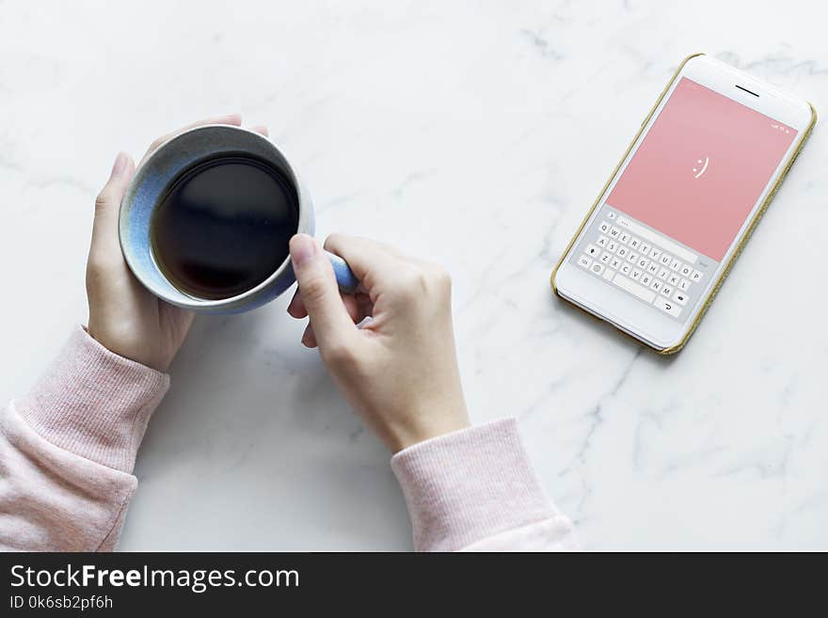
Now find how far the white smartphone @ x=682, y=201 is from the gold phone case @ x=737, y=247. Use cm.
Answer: 3.6 centimetres.
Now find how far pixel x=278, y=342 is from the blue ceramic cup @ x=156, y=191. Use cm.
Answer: 10.4 centimetres.
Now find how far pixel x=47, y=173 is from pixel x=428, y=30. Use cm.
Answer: 21.3 centimetres.
